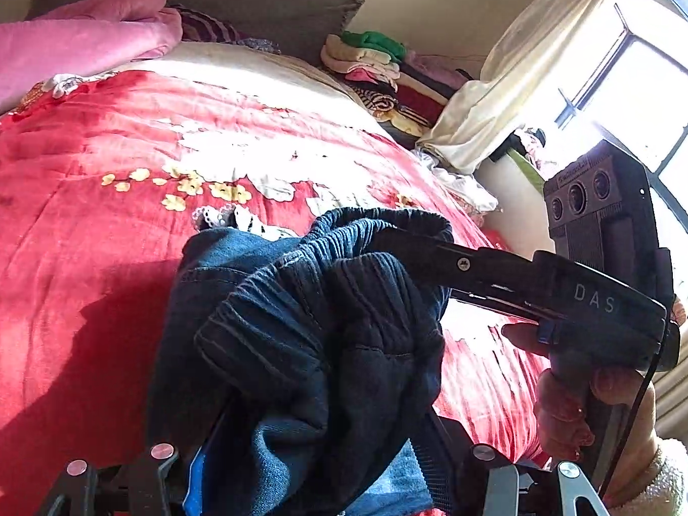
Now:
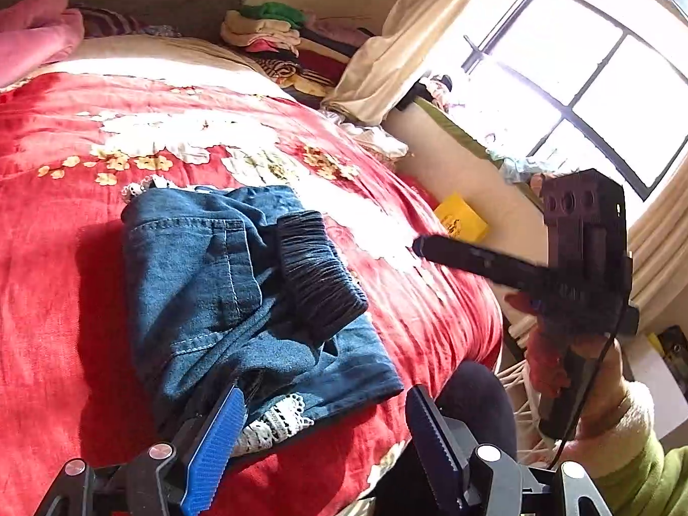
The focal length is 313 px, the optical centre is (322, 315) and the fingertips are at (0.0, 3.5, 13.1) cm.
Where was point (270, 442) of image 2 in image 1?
out of view
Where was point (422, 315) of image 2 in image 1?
[491, 412]
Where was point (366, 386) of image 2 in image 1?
[413, 502]
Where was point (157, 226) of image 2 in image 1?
[215, 276]
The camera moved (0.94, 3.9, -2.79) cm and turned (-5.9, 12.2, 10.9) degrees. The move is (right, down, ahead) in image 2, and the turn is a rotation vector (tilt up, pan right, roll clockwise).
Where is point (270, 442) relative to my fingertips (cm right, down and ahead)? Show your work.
In image 1: out of view, so can't triangulate
Estimated depth ≈ 16.1 cm
Right of the camera ≈ -2.9 cm
Down from the camera ≈ 7.0 cm
From the fingertips = (right, down, depth) − fingertips = (-2.9, 7.0, 16.1) − (0.0, 3.5, 13.1) = (-2.9, 3.5, 3.0) cm
Would the fingertips close on that exact spot? no
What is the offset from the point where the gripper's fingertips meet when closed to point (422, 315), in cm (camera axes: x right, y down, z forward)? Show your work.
In image 1: (491, 412)
Lens distortion: too large to triangulate
Estimated depth ≈ 33.3 cm
Right of the camera ≈ 11.0 cm
Down from the camera ≈ 0.0 cm
From the fingertips = (right, down, depth) − fingertips = (11.0, 0.0, 33.3) − (0.0, 3.5, 13.1) = (11.0, -3.5, 20.2) cm
Would the fingertips close on that exact spot? no
